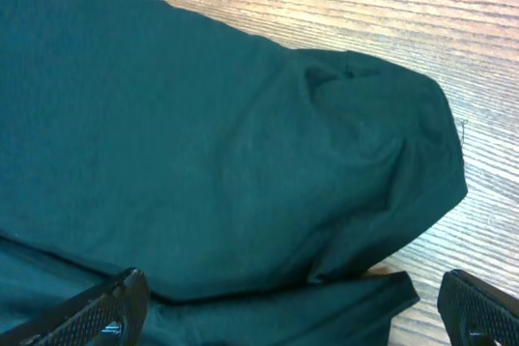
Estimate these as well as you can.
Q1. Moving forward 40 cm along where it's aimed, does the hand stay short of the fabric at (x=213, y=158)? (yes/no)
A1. no

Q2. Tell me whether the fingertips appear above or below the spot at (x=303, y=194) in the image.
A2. below

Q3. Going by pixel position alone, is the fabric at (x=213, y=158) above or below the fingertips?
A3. above

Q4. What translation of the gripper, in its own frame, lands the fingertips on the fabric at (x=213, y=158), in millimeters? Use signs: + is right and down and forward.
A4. -67, 27, 168

